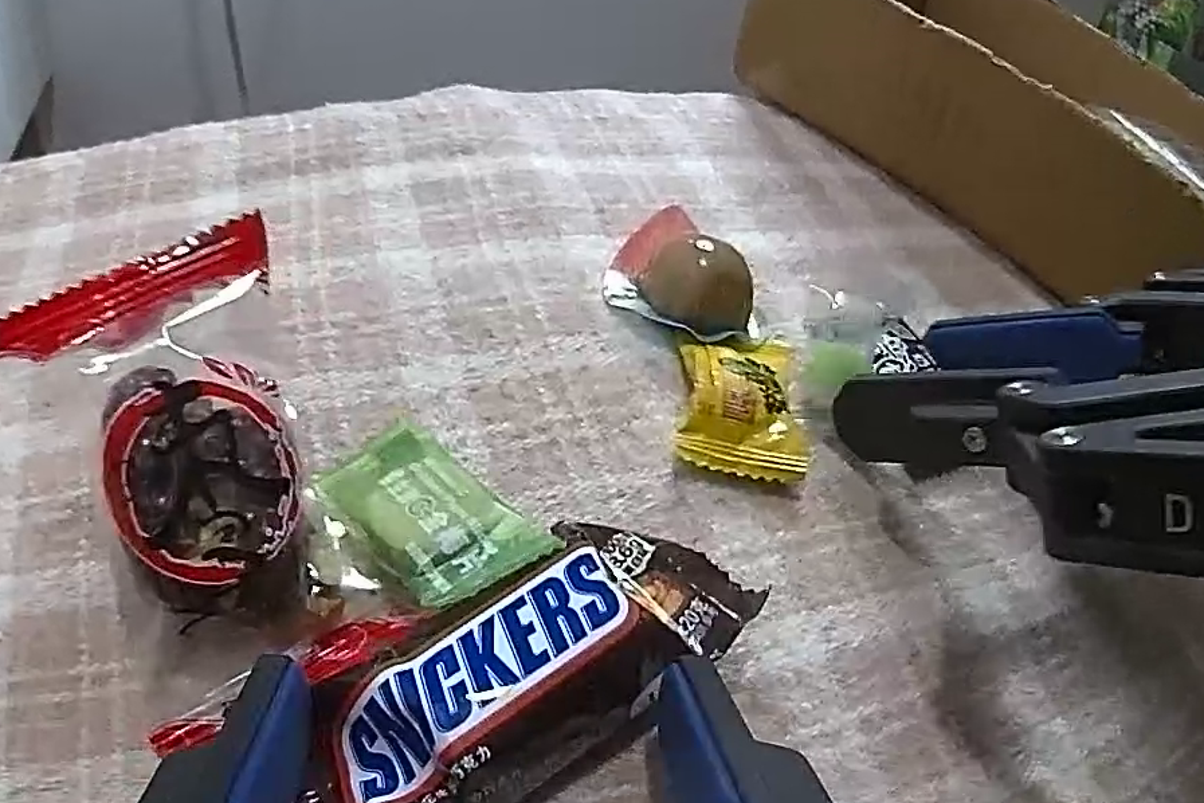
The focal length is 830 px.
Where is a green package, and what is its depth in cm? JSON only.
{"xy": [400, 498], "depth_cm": 14.2}
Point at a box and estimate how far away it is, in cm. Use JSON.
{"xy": [921, 57], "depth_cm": 21.1}
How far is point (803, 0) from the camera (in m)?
0.24
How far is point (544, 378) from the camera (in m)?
0.18
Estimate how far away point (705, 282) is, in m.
0.18
